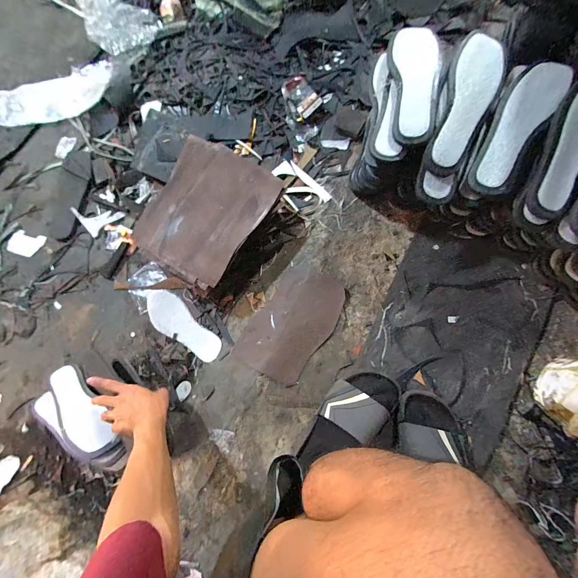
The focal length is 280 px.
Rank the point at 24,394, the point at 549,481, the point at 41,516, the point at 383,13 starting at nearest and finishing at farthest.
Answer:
the point at 549,481
the point at 41,516
the point at 24,394
the point at 383,13

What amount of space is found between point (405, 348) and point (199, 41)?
0.986 metres

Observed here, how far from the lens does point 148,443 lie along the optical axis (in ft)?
1.334

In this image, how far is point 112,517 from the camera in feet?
0.970

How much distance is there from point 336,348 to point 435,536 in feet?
1.487

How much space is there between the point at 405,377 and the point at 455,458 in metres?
0.144

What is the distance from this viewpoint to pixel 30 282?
2.353 feet

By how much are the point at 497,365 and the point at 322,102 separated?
2.303 ft

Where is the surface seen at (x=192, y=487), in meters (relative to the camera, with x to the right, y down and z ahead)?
(-0.187, 0.387, 0.548)

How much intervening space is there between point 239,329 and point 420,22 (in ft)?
2.996

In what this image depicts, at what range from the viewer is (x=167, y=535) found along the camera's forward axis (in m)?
0.286

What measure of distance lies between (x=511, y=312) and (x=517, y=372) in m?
0.116

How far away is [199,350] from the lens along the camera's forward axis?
0.653m

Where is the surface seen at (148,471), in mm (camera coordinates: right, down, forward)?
(-177, 229, 354)

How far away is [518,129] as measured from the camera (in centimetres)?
45.8

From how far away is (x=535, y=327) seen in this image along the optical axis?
21.79 inches

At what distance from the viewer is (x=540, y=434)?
1.687 feet

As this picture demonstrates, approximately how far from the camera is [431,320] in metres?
0.573

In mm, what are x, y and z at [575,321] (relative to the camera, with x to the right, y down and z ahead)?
(564, 63, 553)

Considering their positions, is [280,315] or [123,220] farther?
[123,220]

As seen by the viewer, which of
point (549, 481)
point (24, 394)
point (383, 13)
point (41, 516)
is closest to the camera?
point (549, 481)

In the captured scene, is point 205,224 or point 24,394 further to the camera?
point 24,394

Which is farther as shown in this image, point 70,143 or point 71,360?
point 70,143
